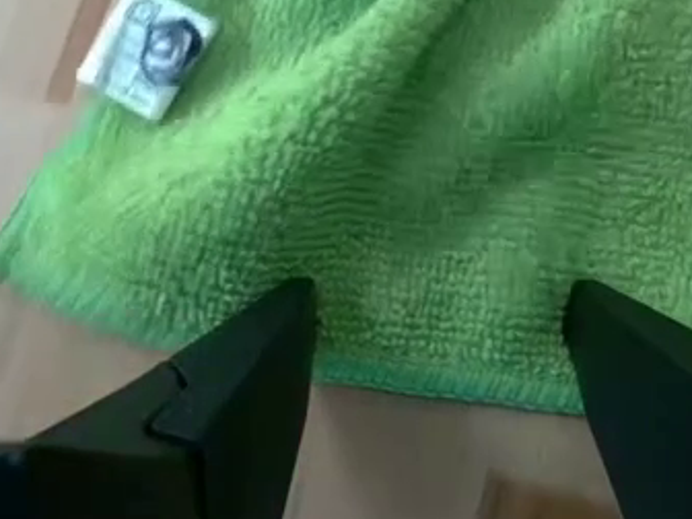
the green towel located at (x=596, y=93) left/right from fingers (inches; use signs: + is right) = +1.0
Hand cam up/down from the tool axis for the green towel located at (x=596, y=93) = up
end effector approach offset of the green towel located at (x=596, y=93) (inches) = 1.0
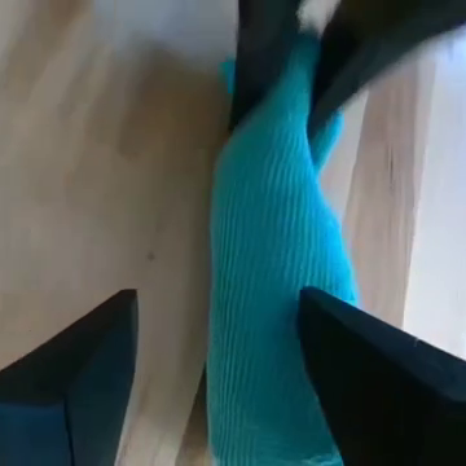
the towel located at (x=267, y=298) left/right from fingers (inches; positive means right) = +0.5
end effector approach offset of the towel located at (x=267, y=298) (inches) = 0.2
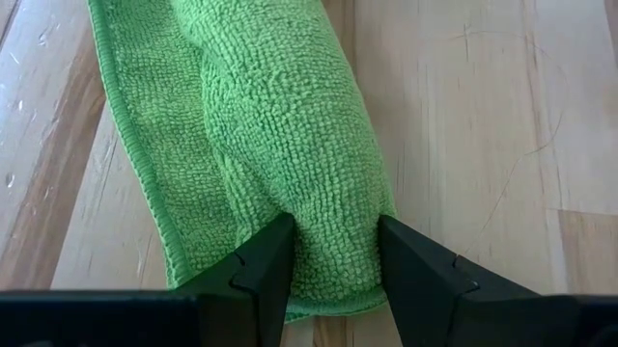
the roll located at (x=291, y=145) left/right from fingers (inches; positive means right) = -0.7
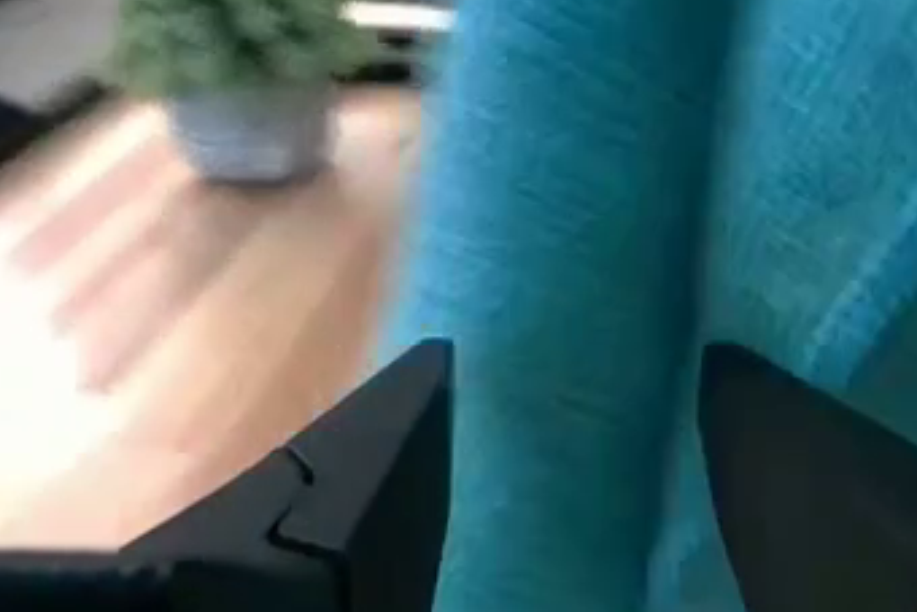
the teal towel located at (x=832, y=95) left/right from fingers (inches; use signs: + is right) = +1.0
